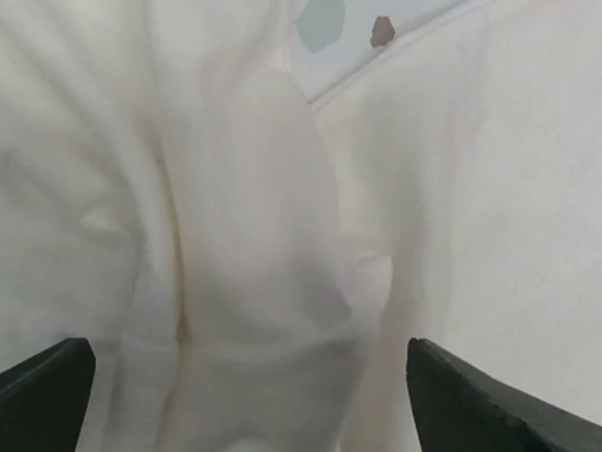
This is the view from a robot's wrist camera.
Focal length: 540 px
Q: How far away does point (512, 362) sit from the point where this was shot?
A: 215 mm
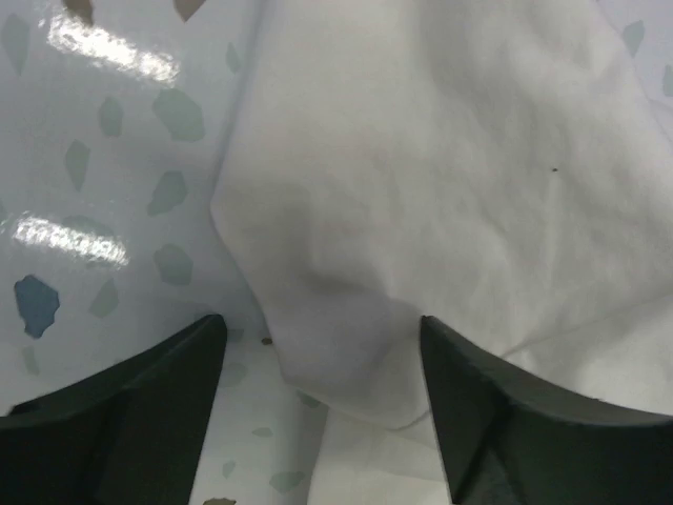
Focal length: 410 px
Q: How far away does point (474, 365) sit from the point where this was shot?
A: 95 mm
